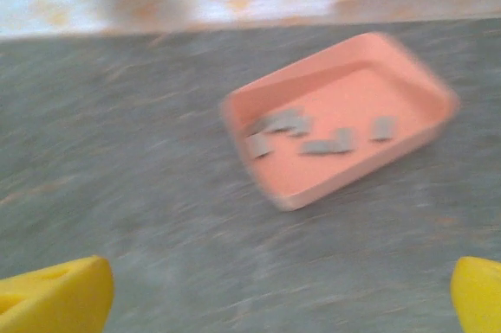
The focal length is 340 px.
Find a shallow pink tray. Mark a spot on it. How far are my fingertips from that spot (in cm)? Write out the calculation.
Where the fingertips would meet: pixel (282, 273), depth ≈ 9.3 cm
Shallow pink tray: pixel (365, 79), depth ≈ 37.3 cm
Forward = object depth − fingertip depth = 37.3 − 9.3 = 28.0 cm
Right of the fingertips ≈ 9.3 cm
Down from the fingertips ≈ -10.9 cm
Distance = √(forward² + right² + down²) = √(28.0² + 9.3² + (-10.9)²) = 31.5 cm
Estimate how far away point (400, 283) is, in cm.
25.7
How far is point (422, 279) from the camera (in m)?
0.256
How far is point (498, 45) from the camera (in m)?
0.375
